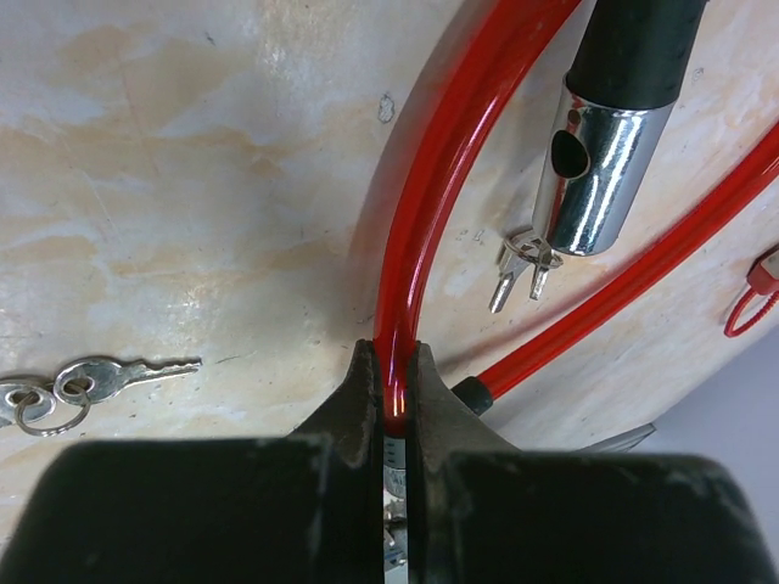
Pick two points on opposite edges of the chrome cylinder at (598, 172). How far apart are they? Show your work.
Real size: about 2.3 cm
Edge pixels: (547, 160), (639, 183)
Size in the image = sqrt((639 - 547)^2 + (183 - 160)^2) = 95 px
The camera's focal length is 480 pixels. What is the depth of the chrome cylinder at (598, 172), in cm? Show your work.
Depth = focal length * real size / size in the image = 480 * 2.3 / 95 = 11.6 cm
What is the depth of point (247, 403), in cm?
15.4
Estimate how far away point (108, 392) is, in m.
0.12
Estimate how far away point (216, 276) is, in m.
0.11
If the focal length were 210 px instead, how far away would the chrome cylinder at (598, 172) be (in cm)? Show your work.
Depth = focal length * real size / size in the image = 210 * 2.3 / 95 = 5.1 cm
